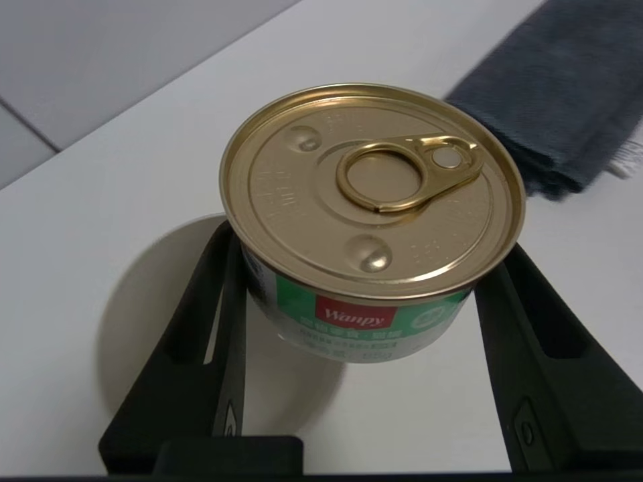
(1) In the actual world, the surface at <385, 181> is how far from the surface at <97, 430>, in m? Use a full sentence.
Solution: A string stretched from the surface at <385, 181> to the surface at <97, 430> would measure 0.240m.
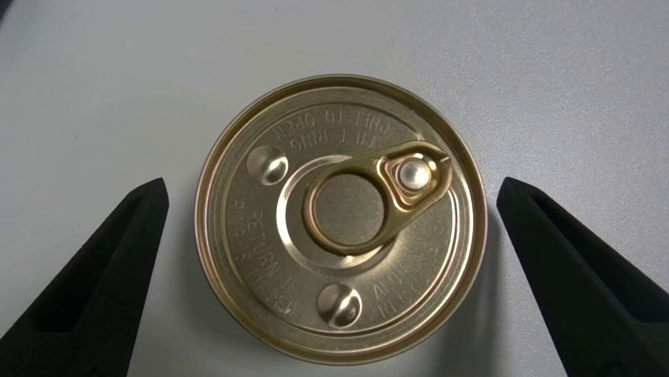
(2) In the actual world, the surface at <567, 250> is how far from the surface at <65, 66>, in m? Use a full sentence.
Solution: A string stretched from the surface at <567, 250> to the surface at <65, 66> would measure 0.175m.
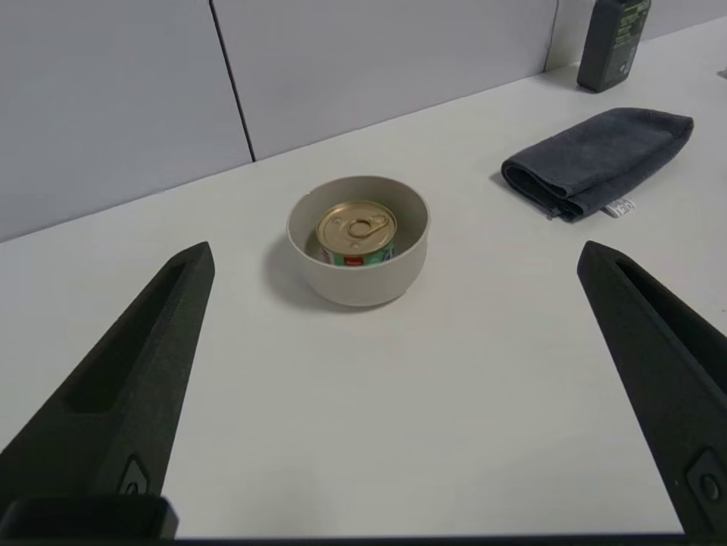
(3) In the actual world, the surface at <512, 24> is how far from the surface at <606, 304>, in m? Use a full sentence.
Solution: A string stretched from the surface at <512, 24> to the surface at <606, 304> would measure 0.602m.
